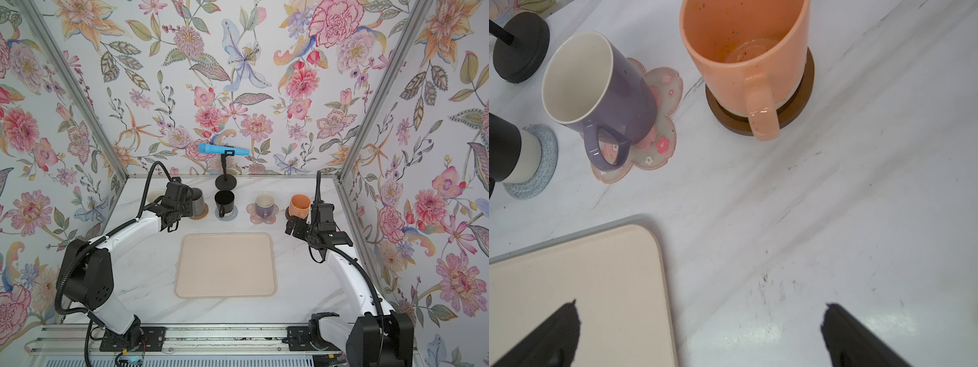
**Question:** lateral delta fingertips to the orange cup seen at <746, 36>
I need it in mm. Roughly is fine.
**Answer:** 50 right

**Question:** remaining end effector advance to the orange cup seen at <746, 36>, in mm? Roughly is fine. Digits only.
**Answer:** 216

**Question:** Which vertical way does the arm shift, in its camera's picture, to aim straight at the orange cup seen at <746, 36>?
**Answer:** up

